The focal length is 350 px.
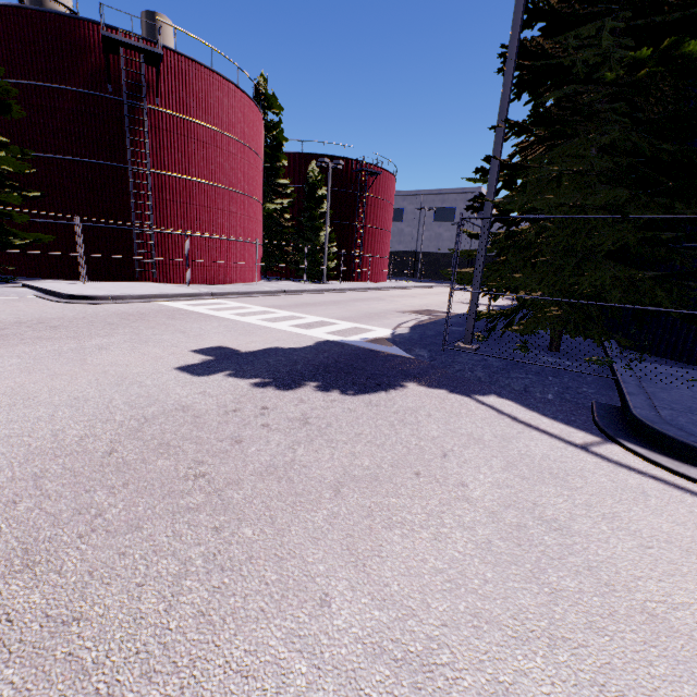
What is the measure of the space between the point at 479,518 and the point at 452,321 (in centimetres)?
1158

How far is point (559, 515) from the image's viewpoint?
305 centimetres

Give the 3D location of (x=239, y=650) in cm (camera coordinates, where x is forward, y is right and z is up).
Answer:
(183, -57, -159)

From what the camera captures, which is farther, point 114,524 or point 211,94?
point 211,94

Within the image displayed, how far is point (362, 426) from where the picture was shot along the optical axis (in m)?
4.48

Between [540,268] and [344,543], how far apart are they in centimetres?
817

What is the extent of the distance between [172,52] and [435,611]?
25.7 metres

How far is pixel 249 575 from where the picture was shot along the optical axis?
7.43 ft

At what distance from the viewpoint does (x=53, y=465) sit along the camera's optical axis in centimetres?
324

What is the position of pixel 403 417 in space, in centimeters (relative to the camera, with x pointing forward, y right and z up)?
(482, 76, -96)

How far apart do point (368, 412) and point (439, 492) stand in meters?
1.82

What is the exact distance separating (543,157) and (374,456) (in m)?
8.93

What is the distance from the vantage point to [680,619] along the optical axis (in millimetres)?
2180

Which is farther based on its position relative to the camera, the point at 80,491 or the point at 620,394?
the point at 620,394

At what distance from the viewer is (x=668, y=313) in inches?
303

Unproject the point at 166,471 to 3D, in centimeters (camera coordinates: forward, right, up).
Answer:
(328, -172, -115)

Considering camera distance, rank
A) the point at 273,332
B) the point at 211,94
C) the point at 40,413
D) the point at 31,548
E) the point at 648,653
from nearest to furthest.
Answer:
the point at 648,653 < the point at 31,548 < the point at 40,413 < the point at 273,332 < the point at 211,94

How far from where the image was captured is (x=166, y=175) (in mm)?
19453

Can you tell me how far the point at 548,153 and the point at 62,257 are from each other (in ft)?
73.5

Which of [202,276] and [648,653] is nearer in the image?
[648,653]

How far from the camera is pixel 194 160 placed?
66.6 feet

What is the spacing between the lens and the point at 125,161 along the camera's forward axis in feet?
60.2

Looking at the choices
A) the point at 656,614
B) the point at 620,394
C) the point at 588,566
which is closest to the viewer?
the point at 656,614
